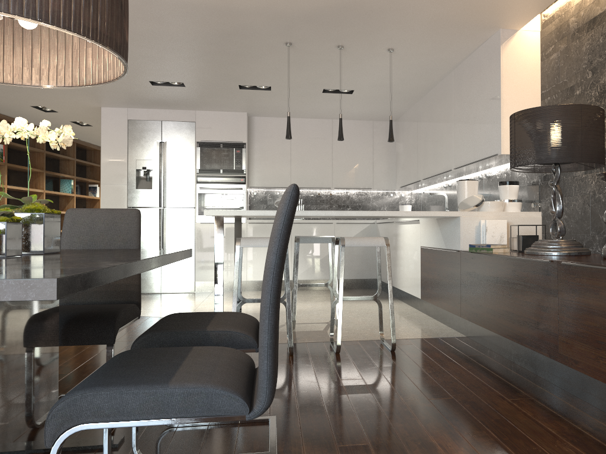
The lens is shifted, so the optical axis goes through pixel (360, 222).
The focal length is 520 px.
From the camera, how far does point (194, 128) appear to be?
715 centimetres

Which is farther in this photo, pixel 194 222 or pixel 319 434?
pixel 194 222

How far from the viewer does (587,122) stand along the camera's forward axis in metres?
3.19

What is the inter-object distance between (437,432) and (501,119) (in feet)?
9.22

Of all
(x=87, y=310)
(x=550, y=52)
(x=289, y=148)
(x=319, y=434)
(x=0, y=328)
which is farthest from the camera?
(x=289, y=148)

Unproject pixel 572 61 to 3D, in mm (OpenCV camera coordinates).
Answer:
(1573, -1186, 3854)

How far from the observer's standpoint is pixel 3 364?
1653mm

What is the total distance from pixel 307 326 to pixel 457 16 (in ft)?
9.33

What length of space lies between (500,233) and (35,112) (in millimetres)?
6659

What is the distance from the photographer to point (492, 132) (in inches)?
174

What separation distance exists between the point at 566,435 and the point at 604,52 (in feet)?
8.34

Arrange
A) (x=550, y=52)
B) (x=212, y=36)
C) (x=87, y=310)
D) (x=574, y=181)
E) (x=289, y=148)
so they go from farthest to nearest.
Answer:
(x=289, y=148), (x=212, y=36), (x=550, y=52), (x=574, y=181), (x=87, y=310)

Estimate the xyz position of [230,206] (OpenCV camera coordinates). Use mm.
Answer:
(-1798, -219, 7214)

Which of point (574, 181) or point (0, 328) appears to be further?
point (574, 181)

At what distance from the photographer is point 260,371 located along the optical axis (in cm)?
126

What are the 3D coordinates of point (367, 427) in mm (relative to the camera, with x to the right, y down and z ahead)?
(31, 883, 2238)

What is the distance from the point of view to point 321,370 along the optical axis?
10.3 feet

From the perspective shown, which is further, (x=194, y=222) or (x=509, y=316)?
(x=194, y=222)

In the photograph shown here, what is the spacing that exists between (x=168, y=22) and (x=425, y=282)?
322cm

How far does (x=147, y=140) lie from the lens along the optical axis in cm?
704

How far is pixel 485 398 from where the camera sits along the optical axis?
2624 millimetres

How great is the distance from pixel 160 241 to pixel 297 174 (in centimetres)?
211

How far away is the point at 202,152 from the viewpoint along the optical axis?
7.17 metres
